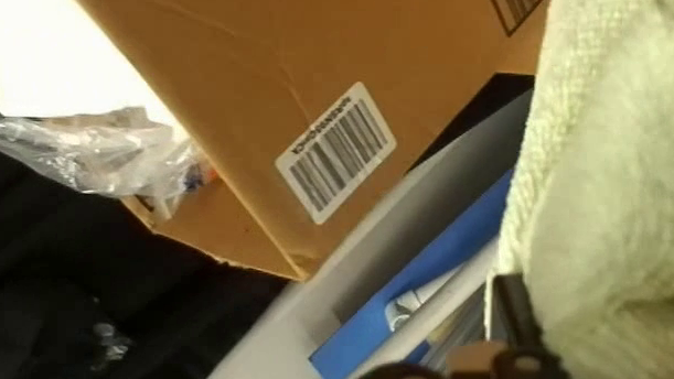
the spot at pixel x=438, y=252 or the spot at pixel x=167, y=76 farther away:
the spot at pixel x=438, y=252
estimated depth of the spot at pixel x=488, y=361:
12.8cm
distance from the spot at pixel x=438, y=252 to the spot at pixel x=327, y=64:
94.7cm
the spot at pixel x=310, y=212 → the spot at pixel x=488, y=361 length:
37.3cm
